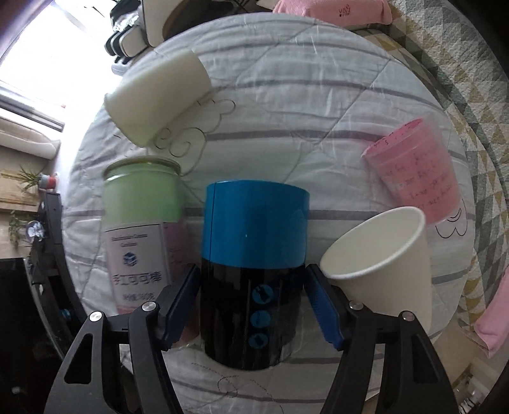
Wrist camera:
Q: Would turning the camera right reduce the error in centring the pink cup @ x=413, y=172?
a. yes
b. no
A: a. yes
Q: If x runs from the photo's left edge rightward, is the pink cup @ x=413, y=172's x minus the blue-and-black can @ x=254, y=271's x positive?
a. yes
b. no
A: a. yes
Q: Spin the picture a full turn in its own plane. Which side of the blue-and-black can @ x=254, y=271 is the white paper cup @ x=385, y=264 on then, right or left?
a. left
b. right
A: b. right
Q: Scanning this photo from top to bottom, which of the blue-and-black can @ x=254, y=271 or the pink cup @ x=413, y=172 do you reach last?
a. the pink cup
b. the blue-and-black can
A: b. the blue-and-black can
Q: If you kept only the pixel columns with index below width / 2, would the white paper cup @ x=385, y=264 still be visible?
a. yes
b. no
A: b. no
